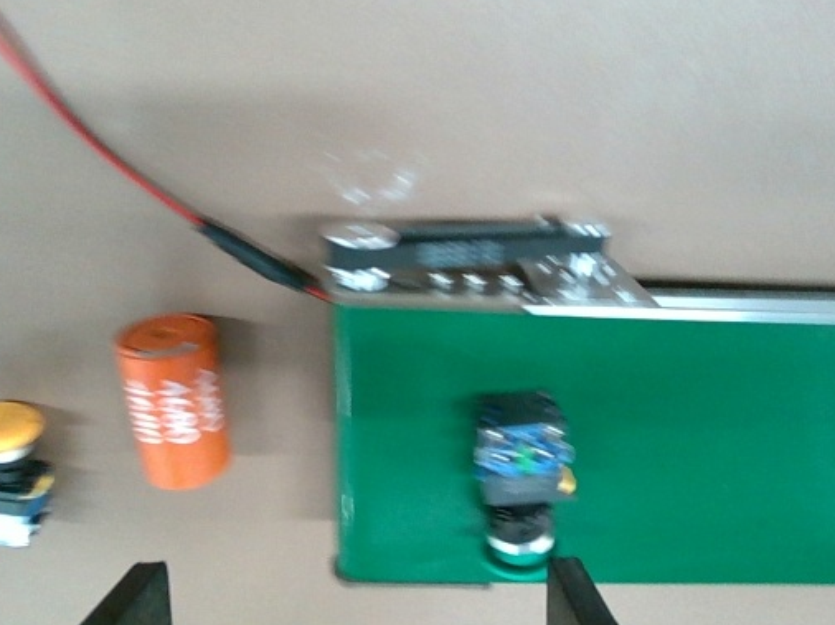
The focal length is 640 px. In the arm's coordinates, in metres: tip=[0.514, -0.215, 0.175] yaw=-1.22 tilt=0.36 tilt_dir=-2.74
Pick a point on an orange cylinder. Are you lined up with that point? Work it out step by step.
Orange cylinder: pixel (175, 399)
Going straight down, the gripper lands at: (372, 357)
Error right in the image ≈ -0.096 m
Error up in the image ≈ -0.032 m
Image right, in the arm's axes = (cos(yaw), sin(yaw)) = (cos(-1.22), sin(-1.22)) = (0.344, -0.939)
Image up, in the arm's axes = (-sin(yaw), cos(yaw)) = (0.939, 0.344)
Move = error right · image right + error up · image up = -0.096 · (0.344, -0.939) + (-0.032) · (0.939, 0.344) = (-0.063, 0.079) m
Goal = tip + move = (0.514, -0.215) + (-0.063, 0.079) = (0.451, -0.136) m
Length of the move = √((-0.063)² + 0.079²) = 0.101 m
Lined up (within 0.02 m)? 0.101 ≥ 0.02, so no
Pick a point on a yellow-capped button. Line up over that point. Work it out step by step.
Yellow-capped button: pixel (0, 470)
Going straight down, the gripper lands at: (372, 357)
Error right in the image ≈ -0.201 m
Error up in the image ≈ -0.081 m
Image right, in the arm's axes = (cos(yaw), sin(yaw)) = (cos(-1.22), sin(-1.22)) = (0.344, -0.939)
Image up, in the arm's axes = (-sin(yaw), cos(yaw)) = (0.939, 0.344)
Move = error right · image right + error up · image up = -0.201 · (0.344, -0.939) + (-0.081) · (0.939, 0.344) = (-0.145, 0.161) m
Goal = tip + move = (0.514, -0.215) + (-0.145, 0.161) = (0.369, -0.054) m
Length of the move = √((-0.145)² + 0.161²) = 0.217 m
Already lined up (within 0.02 m)? 0.217 ≥ 0.02, so no
